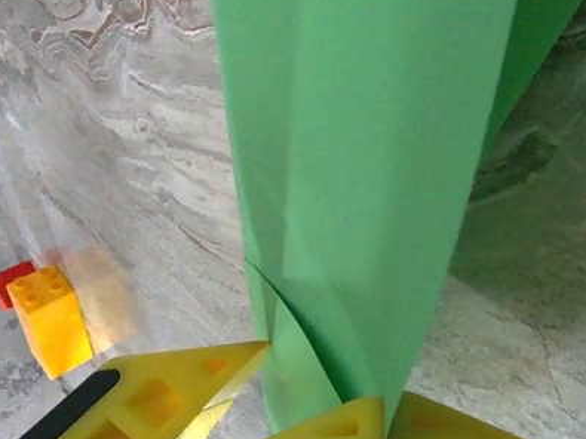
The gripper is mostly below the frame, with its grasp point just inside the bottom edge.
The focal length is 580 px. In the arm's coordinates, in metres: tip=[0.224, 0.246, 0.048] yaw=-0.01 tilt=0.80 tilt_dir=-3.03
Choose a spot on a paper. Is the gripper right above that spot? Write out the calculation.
Paper: pixel (361, 73)
Spot straight below the gripper: (506, 321)
Gap right in the image ≈ -0.025 m
Gap up in the image ≈ 0.048 m
Image right, in the arm's axes = (cos(yaw), sin(yaw)) = (cos(-0.01), sin(-0.01)) = (1.000, -0.010)
Image up, in the arm's axes = (-sin(yaw), cos(yaw)) = (0.010, 1.000)
Move = gap right · image right + gap up · image up = -0.025 · (1.000, -0.010) + 0.048 · (0.010, 1.000) = (-0.025, 0.048) m
Goal = tip + move = (0.224, 0.246) + (-0.025, 0.048) = (0.199, 0.294) m
Length of the move = √((-0.025)² + 0.048²) = 0.054 m
Lined up (within 0.02 m)? 0.054 ≥ 0.02, so no
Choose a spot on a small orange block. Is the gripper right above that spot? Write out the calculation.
Small orange block: pixel (52, 316)
Spot straight below the gripper: (506, 321)
Gap right in the image ≈ -0.323 m
Gap up in the image ≈ -0.176 m
Image right, in the arm's axes = (cos(yaw), sin(yaw)) = (cos(-0.01), sin(-0.01)) = (1.000, -0.010)
Image up, in the arm's axes = (-sin(yaw), cos(yaw)) = (0.010, 1.000)
Move = gap right · image right + gap up · image up = -0.323 · (1.000, -0.010) + (-0.176) · (0.010, 1.000) = (-0.325, -0.173) m
Goal = tip + move = (0.224, 0.246) + (-0.325, -0.173) = (-0.101, 0.073) m
Length of the move = √((-0.325)² + (-0.173)²) = 0.368 m
Lined up (within 0.02 m)? 0.368 ≥ 0.02, so no
